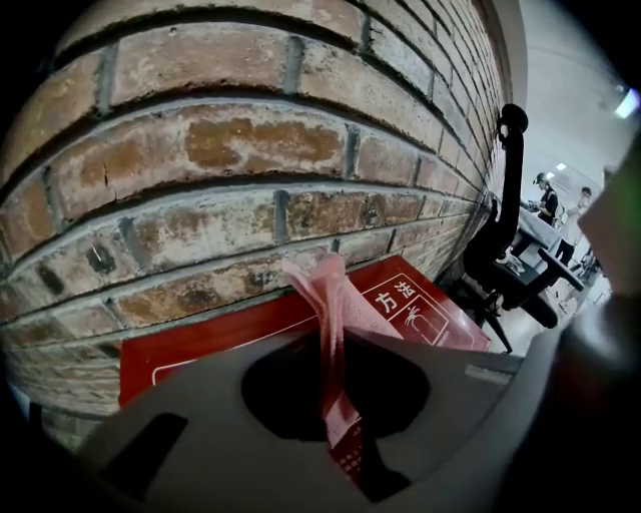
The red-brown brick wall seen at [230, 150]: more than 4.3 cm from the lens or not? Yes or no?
yes
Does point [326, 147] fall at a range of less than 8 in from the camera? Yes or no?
yes
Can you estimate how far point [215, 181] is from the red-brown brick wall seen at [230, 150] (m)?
approx. 0.022 m
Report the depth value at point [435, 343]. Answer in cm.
approx. 11.6 cm
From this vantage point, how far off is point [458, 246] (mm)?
approx. 815 mm
